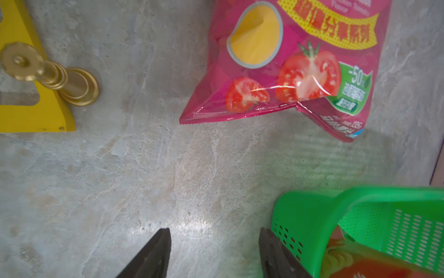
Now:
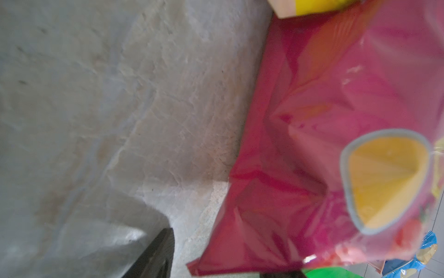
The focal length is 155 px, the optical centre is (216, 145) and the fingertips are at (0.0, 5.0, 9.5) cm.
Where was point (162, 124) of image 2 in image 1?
[161, 63]
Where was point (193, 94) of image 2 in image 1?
[174, 43]
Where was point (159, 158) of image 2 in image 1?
[164, 82]
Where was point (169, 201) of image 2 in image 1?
[176, 106]
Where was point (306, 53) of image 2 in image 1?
out of view
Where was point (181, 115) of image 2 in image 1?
[170, 56]
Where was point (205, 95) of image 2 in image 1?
[181, 41]
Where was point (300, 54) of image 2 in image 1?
out of view
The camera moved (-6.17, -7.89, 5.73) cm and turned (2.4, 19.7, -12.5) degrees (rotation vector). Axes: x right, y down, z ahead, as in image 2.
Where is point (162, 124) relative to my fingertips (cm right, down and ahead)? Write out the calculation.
In image 1: (161, 63)
Lens distortion: small, but non-square pixels can throw off triangulation
Estimated depth ≈ 8.2 cm
Right of the camera = (x − centre x) × depth ÷ focal length = (162 − 216) × 8.2 ÷ 155 = -2.9 cm
Down from the camera = (y − centre y) × depth ÷ focal length = (124 − 145) × 8.2 ÷ 155 = -1.1 cm
From the fingertips = (right, down, depth) − fingertips = (-2.9, -1.1, 8.2) − (0.0, 5.0, 9.5) = (-2.9, -6.1, -1.3) cm
Is that point where the fingertips would close? no
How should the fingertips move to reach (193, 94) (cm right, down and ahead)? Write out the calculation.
In image 1: (174, 43)
Lens distortion: small, but non-square pixels can throw off triangulation
Estimated depth ≈ 8.9 cm
Right of the camera ≈ -1.3 cm
Down from the camera ≈ -2.7 cm
From the fingertips = (right, down, depth) − fingertips = (-1.3, -2.7, 8.9) − (0.0, 5.0, 9.5) = (-1.3, -7.7, -0.6) cm
Is that point where the fingertips would close? no
